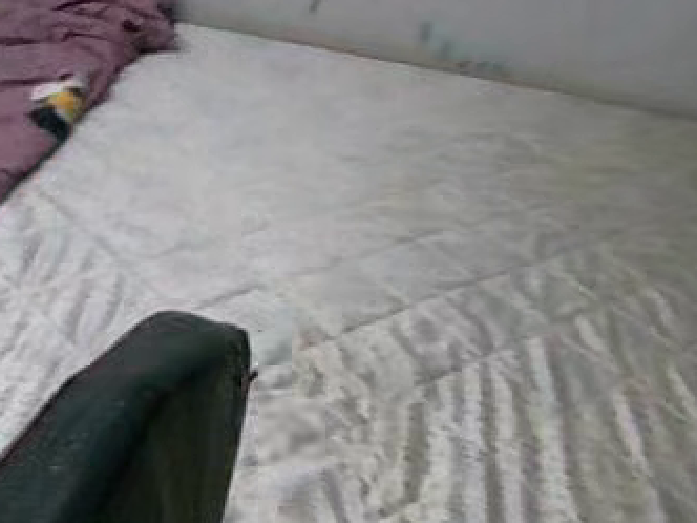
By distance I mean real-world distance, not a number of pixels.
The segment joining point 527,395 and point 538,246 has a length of 27 cm.
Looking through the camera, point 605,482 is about 64 cm away.
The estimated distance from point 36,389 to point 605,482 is 43 cm.
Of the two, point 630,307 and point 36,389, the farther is point 630,307.
